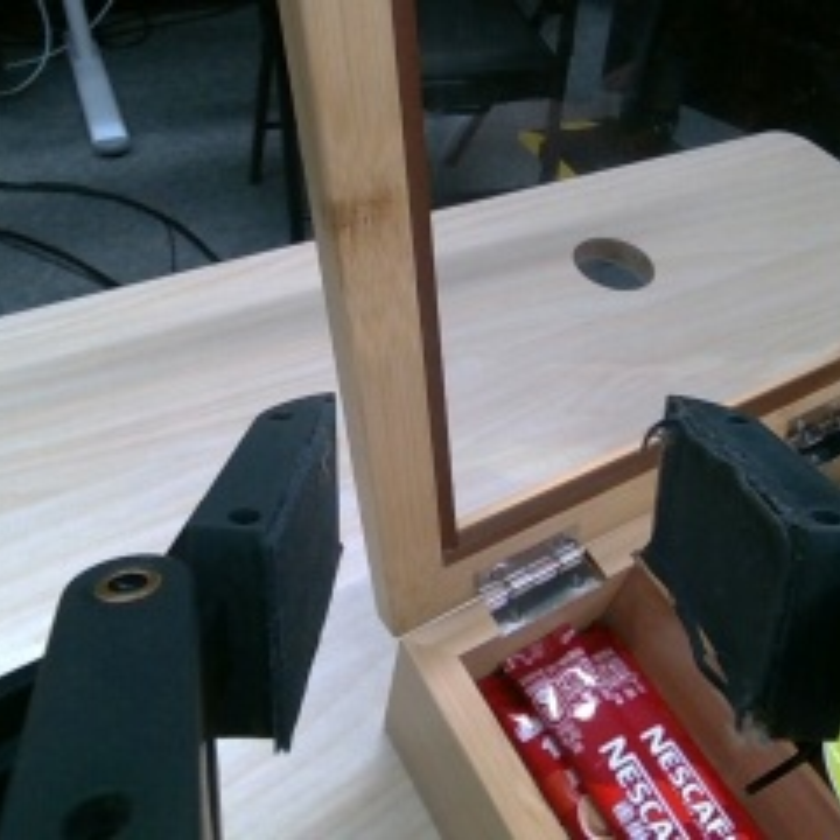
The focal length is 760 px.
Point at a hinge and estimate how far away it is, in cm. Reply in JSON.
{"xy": [547, 572], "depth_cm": 23.1}
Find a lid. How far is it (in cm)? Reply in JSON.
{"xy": [495, 414], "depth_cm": 20.9}
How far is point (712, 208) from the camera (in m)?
0.23
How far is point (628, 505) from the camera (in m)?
0.24
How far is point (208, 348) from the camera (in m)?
0.38
